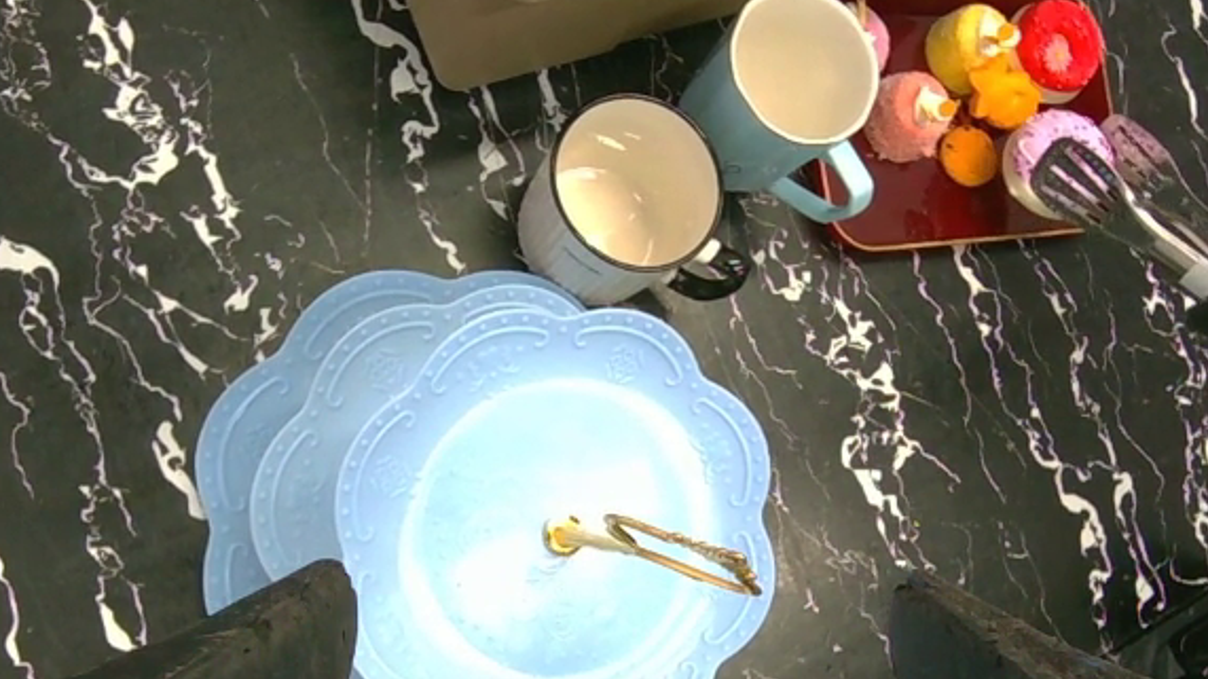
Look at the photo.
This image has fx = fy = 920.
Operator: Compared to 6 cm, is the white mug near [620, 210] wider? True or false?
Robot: True.
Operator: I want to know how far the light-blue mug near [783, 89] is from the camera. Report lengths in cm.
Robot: Approx. 45.6 cm.
